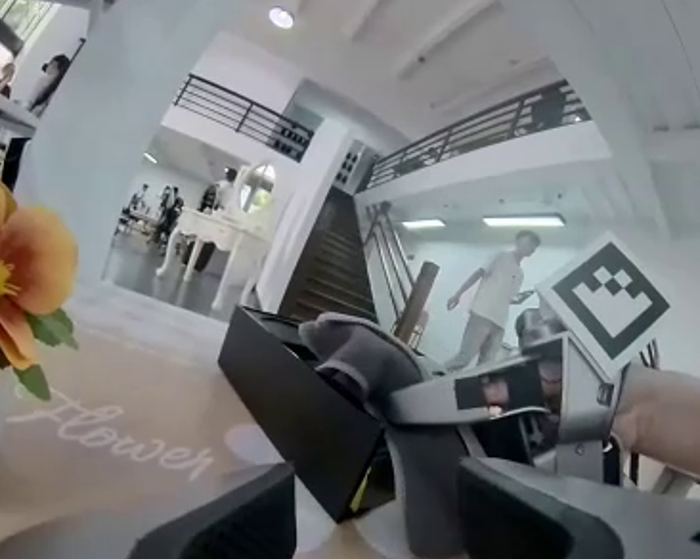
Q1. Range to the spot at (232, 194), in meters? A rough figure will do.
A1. 3.13 meters

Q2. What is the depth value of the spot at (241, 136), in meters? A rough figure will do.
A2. 5.35 meters

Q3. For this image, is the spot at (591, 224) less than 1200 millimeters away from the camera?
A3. nope

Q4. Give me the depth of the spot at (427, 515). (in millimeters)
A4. 139 millimeters

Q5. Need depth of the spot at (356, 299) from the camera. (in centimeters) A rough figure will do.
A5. 373 centimeters

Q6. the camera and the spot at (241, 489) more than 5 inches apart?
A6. nope

